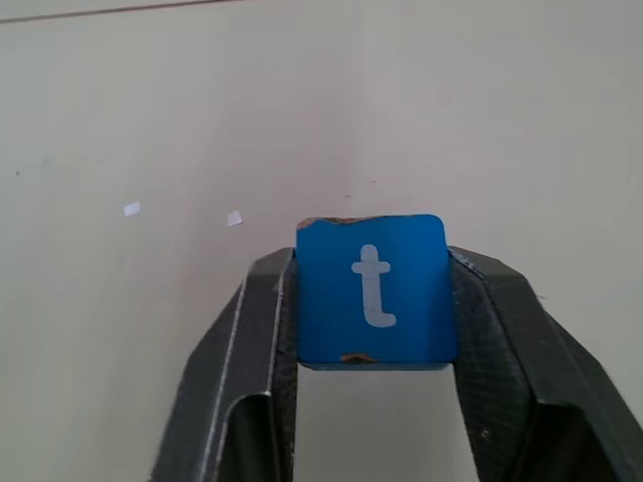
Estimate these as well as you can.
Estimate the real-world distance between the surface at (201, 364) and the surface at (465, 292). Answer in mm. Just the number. 48
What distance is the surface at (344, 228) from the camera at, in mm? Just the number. 99
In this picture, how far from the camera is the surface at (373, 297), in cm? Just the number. 9.3
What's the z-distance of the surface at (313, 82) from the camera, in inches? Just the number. 6.2
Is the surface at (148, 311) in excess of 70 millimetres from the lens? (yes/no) Yes.
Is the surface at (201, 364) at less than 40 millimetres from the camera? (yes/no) No.
